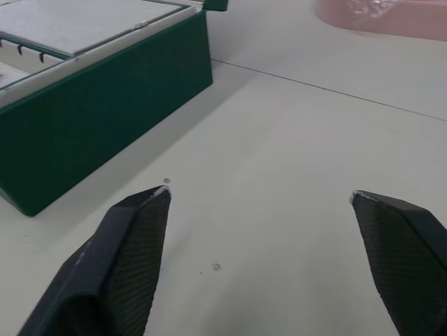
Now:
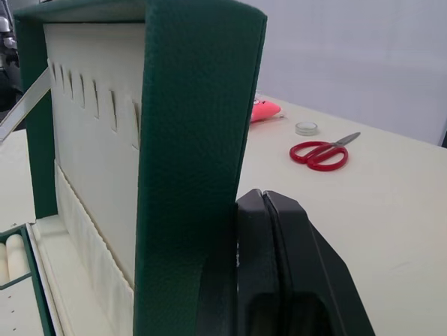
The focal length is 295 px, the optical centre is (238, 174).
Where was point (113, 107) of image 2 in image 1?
out of view
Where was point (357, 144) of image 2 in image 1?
out of view
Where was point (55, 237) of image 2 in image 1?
out of view
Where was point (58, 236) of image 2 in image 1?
out of view
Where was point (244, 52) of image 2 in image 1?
out of view
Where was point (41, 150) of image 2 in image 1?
out of view
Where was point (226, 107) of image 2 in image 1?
moved
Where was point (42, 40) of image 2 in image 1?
out of view
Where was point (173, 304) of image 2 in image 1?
moved
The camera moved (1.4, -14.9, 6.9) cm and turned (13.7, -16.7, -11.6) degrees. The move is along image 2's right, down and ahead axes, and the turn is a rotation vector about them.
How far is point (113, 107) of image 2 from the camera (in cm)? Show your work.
Match in image 1: out of view, so can't triangulate
Estimated depth ≈ 12.5 cm
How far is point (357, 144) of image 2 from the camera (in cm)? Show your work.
Match in image 1: out of view, so can't triangulate
Estimated depth ≈ 48.3 cm
